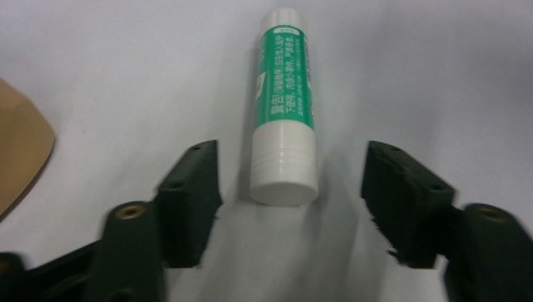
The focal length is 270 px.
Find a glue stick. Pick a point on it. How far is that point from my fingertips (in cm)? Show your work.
Where the fingertips would meet: pixel (289, 169), depth: about 11.4 cm
Glue stick: pixel (283, 181), depth: about 9.3 cm
Ahead = object depth - fingertip depth = 9.3 - 11.4 = -2.1 cm
Right of the fingertips: about -0.4 cm
Down from the fingertips: about 0.3 cm
Total distance = sqrt(ahead^2 + right^2 + down^2) = sqrt((-2.1)^2 + (-0.4)^2 + 0.3^2) = 2.2 cm
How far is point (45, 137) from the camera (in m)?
0.114
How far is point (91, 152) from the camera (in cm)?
12.1
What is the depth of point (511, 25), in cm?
18.3
